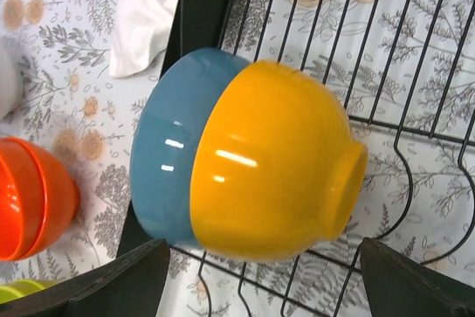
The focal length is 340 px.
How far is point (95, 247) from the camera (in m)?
0.34
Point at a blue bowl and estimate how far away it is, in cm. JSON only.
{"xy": [185, 94], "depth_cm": 15.3}
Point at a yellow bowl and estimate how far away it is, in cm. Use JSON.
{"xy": [278, 170], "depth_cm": 14.1}
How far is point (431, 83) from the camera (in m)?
0.21
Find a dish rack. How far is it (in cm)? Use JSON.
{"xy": [434, 72], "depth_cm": 21.3}
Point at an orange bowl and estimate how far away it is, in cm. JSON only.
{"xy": [15, 186], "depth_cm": 26.4}
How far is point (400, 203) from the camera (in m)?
0.22
